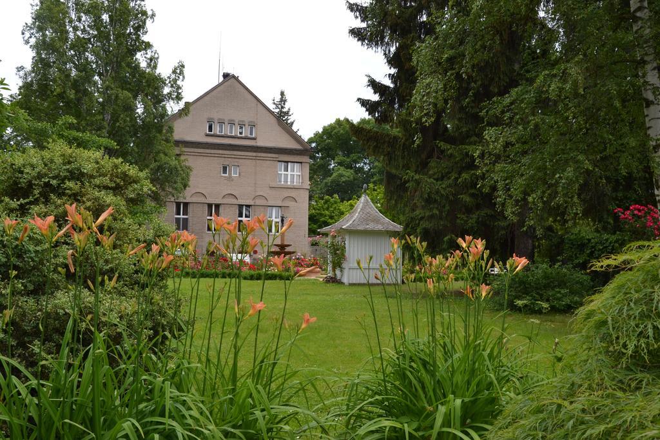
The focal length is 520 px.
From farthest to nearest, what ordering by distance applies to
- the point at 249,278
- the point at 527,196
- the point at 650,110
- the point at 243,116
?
the point at 243,116 > the point at 249,278 > the point at 527,196 > the point at 650,110

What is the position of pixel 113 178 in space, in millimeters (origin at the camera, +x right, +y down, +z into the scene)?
(-2563, -495, 6180)

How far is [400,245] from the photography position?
10.4 ft

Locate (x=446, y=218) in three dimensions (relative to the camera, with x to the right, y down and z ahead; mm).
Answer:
(3233, -36, 14453)

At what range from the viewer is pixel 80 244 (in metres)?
2.00

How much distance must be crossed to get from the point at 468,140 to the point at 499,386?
483 inches

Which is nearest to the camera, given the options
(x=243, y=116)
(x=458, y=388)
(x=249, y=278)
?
(x=458, y=388)

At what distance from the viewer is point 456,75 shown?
1448 centimetres

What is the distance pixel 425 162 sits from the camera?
15719 millimetres

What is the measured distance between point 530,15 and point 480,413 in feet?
31.8

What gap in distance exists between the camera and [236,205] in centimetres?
3141

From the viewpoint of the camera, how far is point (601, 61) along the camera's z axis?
8.88 m

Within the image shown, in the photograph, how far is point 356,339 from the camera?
8297 mm

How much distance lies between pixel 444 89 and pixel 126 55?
1724 cm

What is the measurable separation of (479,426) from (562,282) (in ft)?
32.8

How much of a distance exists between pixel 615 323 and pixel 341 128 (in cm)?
4731

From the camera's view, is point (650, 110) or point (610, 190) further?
point (610, 190)

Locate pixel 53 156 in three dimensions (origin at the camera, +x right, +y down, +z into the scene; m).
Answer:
(-2.96, -0.68, 5.61)

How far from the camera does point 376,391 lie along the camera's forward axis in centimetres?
296

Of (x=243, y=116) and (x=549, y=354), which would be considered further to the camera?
(x=243, y=116)

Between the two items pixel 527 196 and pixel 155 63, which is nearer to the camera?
pixel 527 196

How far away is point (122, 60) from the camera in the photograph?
76.4ft

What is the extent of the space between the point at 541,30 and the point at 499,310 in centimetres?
598
